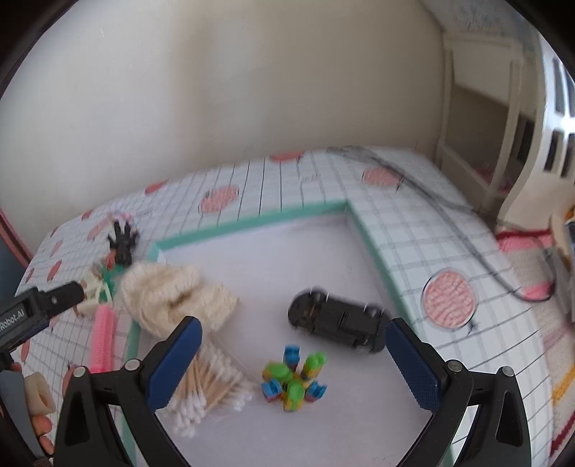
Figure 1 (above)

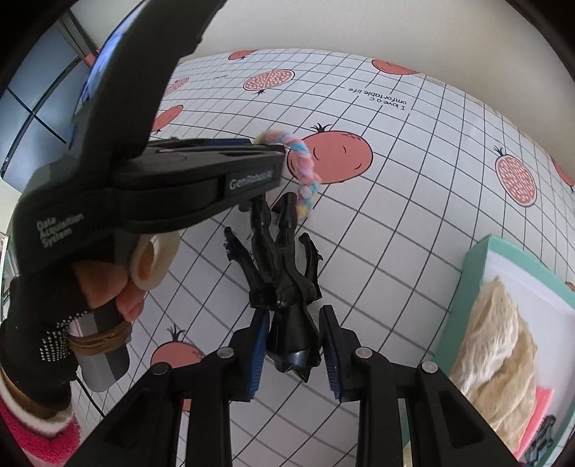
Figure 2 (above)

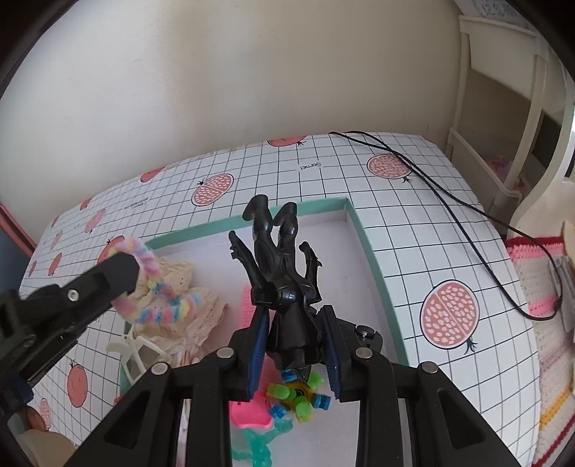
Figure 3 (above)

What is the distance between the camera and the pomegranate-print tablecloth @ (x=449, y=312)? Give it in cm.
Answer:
15.3 cm
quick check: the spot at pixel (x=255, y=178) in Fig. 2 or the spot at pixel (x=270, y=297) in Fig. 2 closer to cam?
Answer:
the spot at pixel (x=255, y=178) in Fig. 2
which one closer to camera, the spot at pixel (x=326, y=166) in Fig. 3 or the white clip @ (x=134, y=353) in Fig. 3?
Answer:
the white clip @ (x=134, y=353) in Fig. 3
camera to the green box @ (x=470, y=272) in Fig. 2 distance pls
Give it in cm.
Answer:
10.3 cm
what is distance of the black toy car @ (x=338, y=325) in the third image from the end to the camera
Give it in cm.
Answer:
14.7 cm
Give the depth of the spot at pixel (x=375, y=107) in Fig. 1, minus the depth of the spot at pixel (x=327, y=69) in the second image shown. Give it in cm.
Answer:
14.8 cm
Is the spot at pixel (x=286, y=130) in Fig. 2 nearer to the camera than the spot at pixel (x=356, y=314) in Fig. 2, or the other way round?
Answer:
the spot at pixel (x=356, y=314) in Fig. 2
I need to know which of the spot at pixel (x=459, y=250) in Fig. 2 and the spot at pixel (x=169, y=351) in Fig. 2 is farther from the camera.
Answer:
the spot at pixel (x=169, y=351) in Fig. 2
